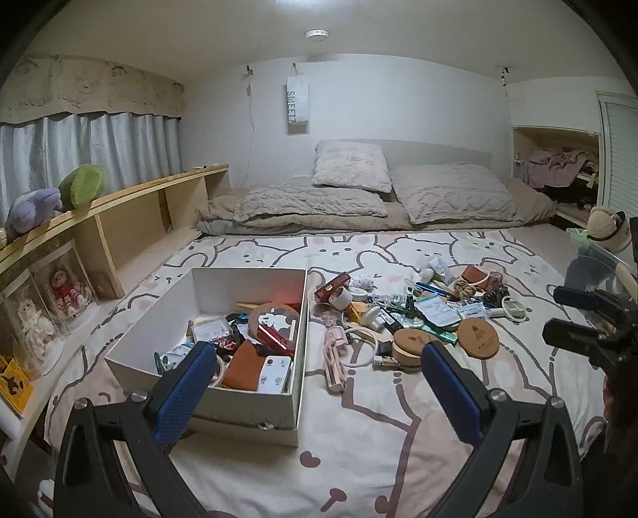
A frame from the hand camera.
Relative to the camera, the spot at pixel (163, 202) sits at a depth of 1058 millimeters.
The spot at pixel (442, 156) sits 1267 millimeters from the camera.
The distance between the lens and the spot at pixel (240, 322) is 456 millimeters.
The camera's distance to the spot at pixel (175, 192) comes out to 1060 millimeters.
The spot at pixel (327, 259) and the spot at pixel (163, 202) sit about 934 millimeters from each other.
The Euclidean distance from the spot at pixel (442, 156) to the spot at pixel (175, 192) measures 1561 millimeters.
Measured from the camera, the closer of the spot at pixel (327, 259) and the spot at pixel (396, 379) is the spot at pixel (396, 379).
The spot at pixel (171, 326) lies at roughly 403 millimeters from the camera.
